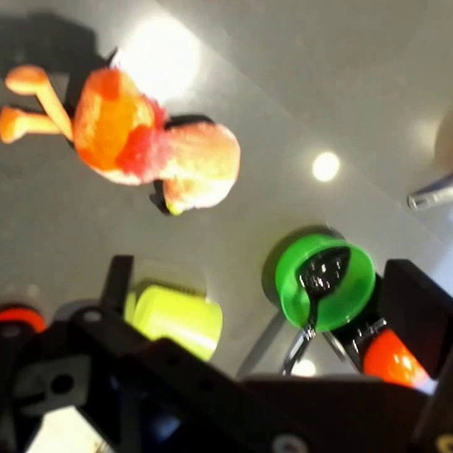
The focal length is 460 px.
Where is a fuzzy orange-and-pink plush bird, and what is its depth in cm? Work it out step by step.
Pixel: (134, 151)
Edge pixels: (5, 82), (235, 179)
Size in the image = √((235 − 5)² + (179 − 82)²) = 250 px
Physical size ≈ 22.7 cm
Distance = focal length × physical size ÷ size in the image = 460 × 22.7 ÷ 250 = 41.8 cm
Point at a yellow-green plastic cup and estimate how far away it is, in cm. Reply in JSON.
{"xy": [170, 313], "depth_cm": 51.5}
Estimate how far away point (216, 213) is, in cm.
52.8
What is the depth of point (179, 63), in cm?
45.2
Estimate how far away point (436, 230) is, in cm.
61.8
